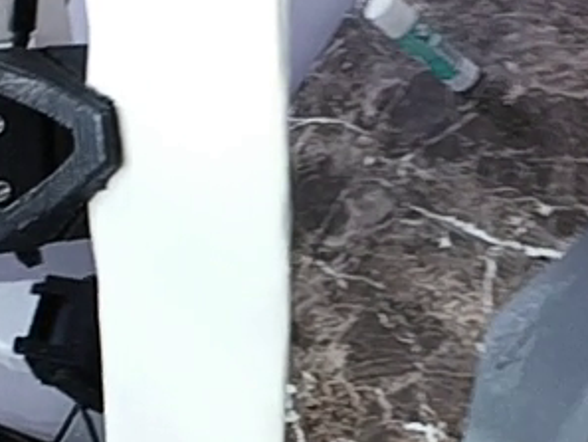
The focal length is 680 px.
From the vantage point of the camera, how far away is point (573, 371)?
0.955ft

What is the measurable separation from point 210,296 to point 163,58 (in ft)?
0.174

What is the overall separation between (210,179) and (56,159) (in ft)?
0.313

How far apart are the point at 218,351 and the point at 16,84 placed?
10.3 cm

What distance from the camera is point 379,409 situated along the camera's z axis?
384mm

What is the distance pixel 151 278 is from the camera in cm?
16.5

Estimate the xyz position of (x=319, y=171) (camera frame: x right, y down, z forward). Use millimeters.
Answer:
(21, -41, 562)

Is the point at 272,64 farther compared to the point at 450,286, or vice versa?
the point at 450,286

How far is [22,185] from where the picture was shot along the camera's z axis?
0.669ft

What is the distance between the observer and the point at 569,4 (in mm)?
410

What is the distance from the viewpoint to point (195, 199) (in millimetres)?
143

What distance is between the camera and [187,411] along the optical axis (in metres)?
0.163

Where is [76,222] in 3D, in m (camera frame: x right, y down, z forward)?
(-0.068, 0.000, 0.204)

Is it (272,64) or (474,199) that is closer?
(272,64)

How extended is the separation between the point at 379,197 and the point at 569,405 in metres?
0.229

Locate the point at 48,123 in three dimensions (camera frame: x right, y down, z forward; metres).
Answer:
(-0.079, -0.032, 0.207)

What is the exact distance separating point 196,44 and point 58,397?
0.704 meters

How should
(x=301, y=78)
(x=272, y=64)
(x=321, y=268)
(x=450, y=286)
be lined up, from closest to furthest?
(x=272, y=64) → (x=450, y=286) → (x=321, y=268) → (x=301, y=78)

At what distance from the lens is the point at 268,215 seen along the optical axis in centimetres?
12.6

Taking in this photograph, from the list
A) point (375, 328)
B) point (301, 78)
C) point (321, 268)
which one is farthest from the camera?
point (301, 78)

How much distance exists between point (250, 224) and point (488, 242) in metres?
0.275

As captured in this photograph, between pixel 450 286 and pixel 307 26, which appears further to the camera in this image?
pixel 307 26

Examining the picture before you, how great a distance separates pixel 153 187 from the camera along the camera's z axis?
0.513 ft
